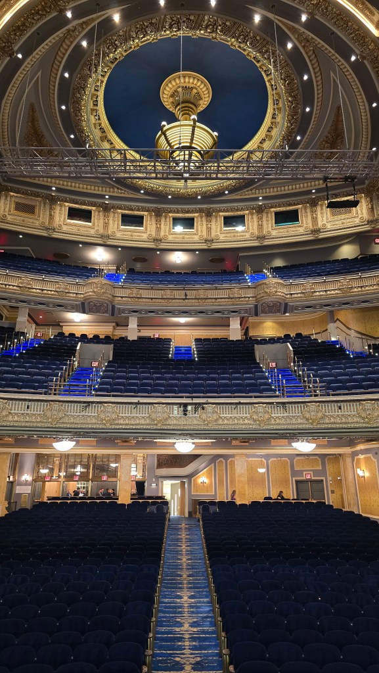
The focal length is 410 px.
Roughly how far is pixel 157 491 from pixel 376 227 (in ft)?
53.5

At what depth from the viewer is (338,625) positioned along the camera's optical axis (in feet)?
16.4

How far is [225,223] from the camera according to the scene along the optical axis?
23.7m

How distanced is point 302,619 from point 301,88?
17.8m

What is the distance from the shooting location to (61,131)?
18.1 m

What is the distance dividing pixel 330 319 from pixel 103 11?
15.9 metres

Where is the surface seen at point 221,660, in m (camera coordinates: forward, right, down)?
(5.38, 0.42, 4.20)

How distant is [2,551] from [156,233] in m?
18.2

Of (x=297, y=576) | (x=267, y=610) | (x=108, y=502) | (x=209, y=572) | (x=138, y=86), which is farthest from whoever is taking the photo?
(x=138, y=86)

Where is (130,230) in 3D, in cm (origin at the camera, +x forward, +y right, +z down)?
(2327, -332, -596)

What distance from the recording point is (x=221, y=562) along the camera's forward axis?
7660mm

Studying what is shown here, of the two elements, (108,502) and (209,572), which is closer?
(209,572)

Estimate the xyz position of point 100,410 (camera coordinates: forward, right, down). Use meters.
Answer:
(12.07, -2.58, 2.15)

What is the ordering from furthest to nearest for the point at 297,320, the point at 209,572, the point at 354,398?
the point at 297,320 > the point at 354,398 > the point at 209,572

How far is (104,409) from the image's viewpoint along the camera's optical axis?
12086 millimetres

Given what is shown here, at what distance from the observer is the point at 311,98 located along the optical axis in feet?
55.3

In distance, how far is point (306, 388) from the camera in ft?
48.0

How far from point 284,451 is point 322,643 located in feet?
40.9

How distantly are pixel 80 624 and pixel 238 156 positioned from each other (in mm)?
20774

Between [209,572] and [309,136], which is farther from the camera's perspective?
[309,136]

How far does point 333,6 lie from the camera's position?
12.1 meters

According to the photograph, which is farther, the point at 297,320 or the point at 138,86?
the point at 297,320

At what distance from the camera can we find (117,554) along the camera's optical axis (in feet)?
26.0
